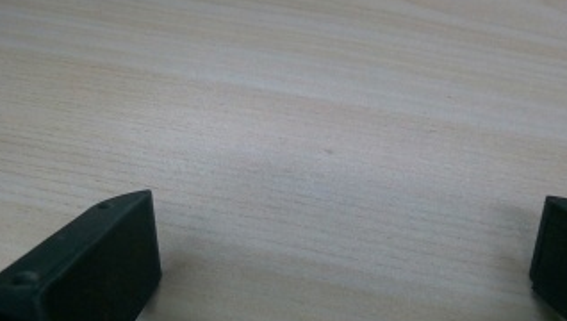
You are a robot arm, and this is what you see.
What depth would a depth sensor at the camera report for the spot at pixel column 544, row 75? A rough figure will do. 86 mm
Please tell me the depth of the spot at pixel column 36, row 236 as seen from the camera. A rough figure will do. 73 mm
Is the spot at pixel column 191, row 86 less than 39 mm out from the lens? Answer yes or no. no
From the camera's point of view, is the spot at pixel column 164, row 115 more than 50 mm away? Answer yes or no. yes
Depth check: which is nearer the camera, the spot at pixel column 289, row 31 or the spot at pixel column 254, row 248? the spot at pixel column 254, row 248
